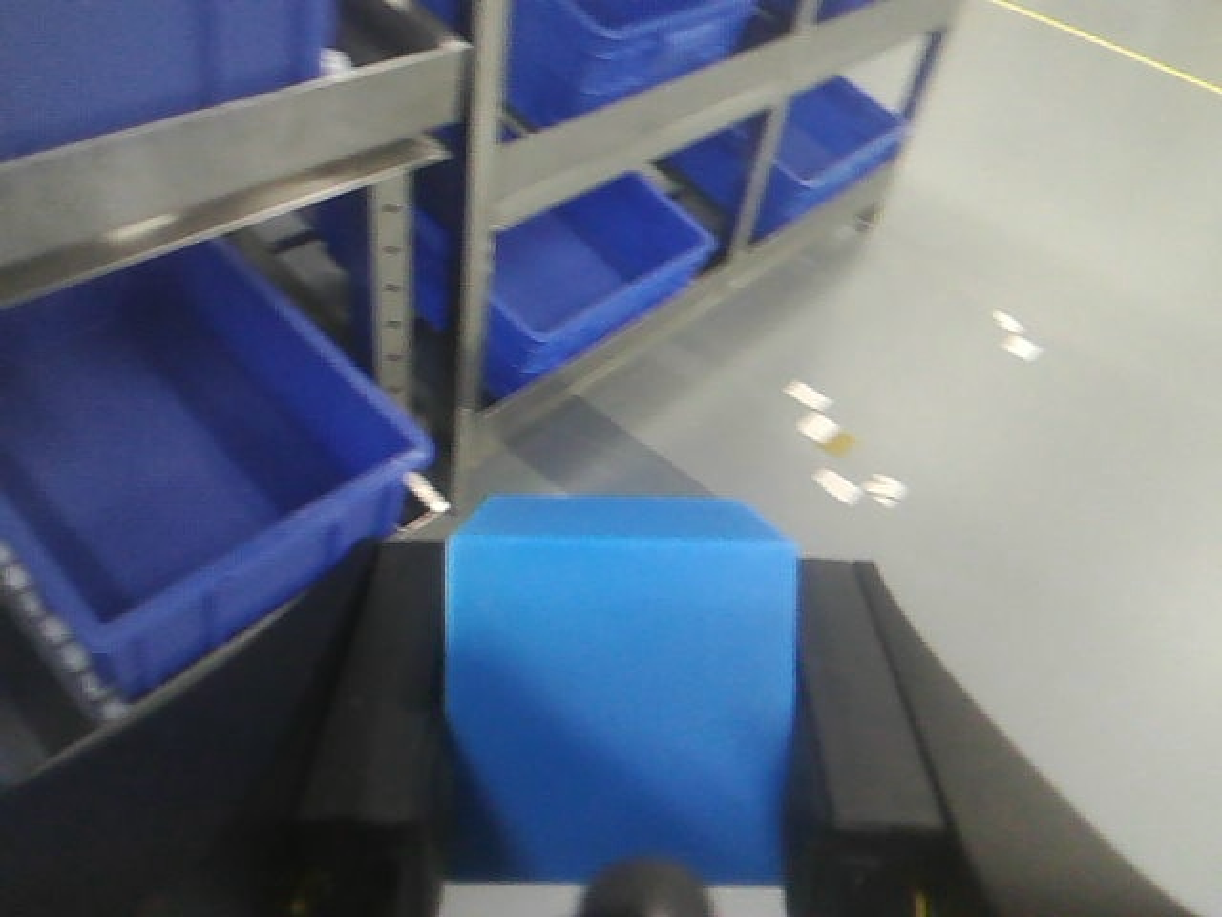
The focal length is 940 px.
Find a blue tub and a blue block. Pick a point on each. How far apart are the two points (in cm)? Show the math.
Blue tub: at (197, 453), depth ≈ 101.2 cm
Blue block: at (621, 629), depth ≈ 9.5 cm
Difference in the image plane ≈ 41.4 cm
Depth difference = 101.2 - 9.5 = 91.7 cm
Distance = sqrt(difference in the image plane^2 + depth difference^2) = sqrt(41.4^2 + 91.7^2) = 100.6 cm
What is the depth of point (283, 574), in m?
0.907
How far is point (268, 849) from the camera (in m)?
0.068
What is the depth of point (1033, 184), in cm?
228.4
